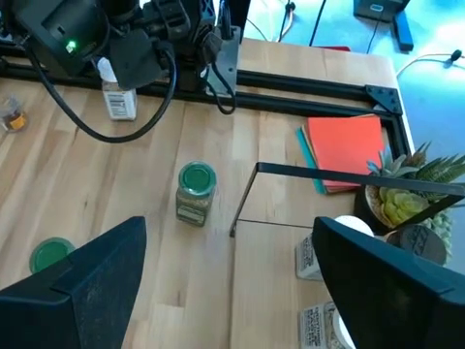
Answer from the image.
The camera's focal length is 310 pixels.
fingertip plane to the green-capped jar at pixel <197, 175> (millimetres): 248
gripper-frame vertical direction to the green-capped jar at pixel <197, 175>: down
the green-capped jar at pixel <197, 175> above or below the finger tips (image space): above
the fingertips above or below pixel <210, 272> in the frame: above
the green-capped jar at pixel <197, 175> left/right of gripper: left
